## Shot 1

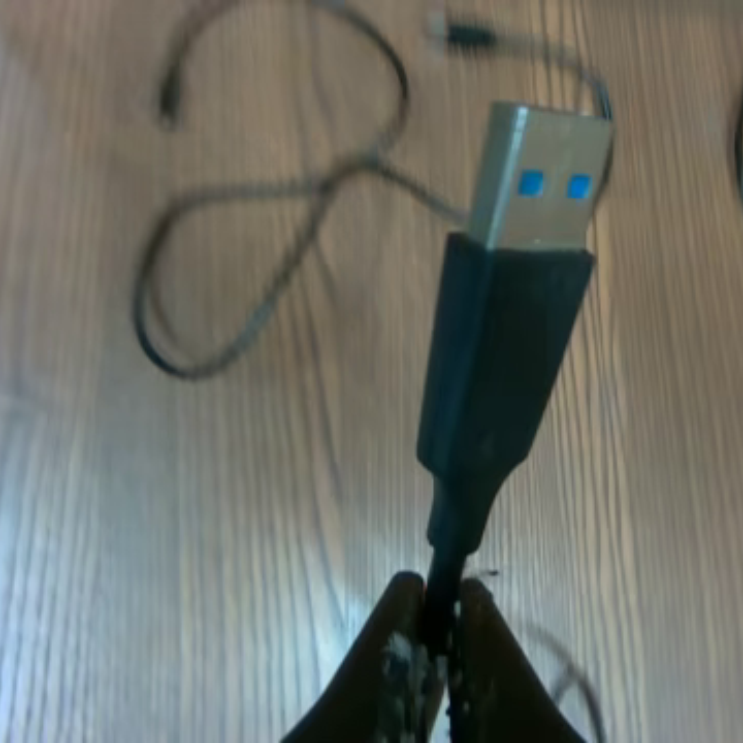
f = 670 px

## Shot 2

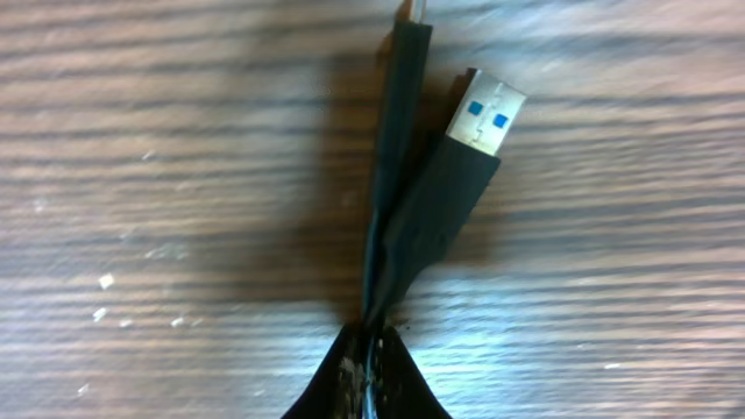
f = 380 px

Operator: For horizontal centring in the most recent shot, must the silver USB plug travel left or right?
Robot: Left.
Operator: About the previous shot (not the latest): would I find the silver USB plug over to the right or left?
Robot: Right.
